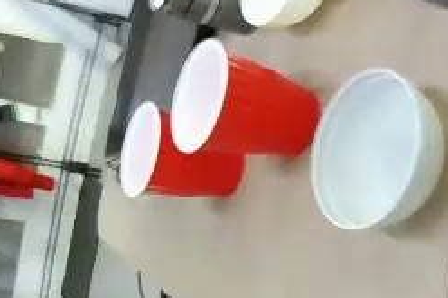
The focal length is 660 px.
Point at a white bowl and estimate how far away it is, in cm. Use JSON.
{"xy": [378, 147], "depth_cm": 47.4}
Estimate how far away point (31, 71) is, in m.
3.636
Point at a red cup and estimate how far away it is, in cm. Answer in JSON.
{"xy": [233, 105], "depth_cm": 51.3}
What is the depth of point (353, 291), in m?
0.507
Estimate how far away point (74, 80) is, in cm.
376.8
